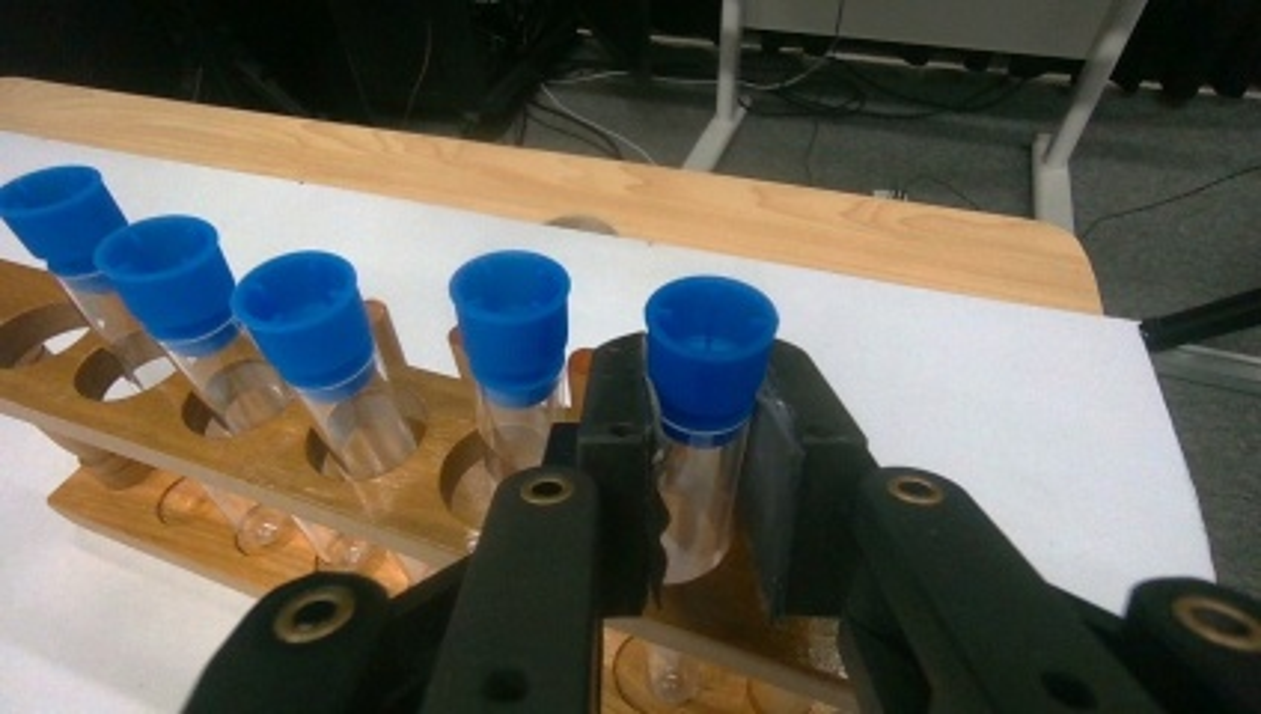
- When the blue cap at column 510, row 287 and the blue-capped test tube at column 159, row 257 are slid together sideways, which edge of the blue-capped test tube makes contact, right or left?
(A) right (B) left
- (A) right
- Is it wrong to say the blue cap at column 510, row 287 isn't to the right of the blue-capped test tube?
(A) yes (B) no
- (A) yes
